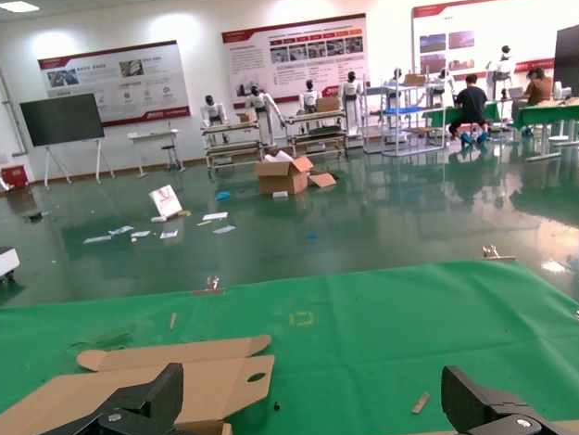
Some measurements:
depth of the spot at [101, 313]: 72.8 cm.
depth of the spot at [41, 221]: 469.3 cm.
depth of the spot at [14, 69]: 580.8 cm.
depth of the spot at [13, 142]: 600.9 cm.
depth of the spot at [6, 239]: 409.4 cm.
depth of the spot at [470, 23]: 573.7 cm.
